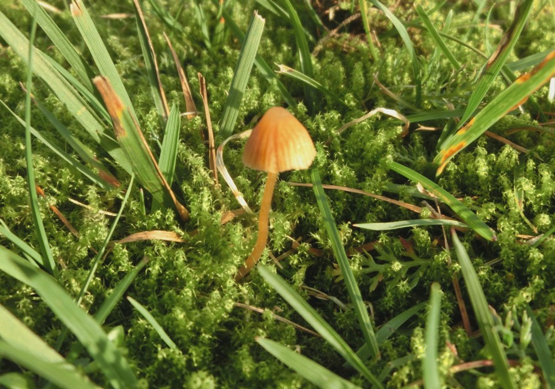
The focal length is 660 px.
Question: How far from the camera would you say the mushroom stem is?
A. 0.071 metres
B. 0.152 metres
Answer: B.

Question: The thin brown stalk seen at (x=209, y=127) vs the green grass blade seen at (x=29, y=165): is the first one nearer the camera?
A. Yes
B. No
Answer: B.

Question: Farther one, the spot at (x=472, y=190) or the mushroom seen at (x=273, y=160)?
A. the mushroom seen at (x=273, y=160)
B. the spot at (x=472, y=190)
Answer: B.

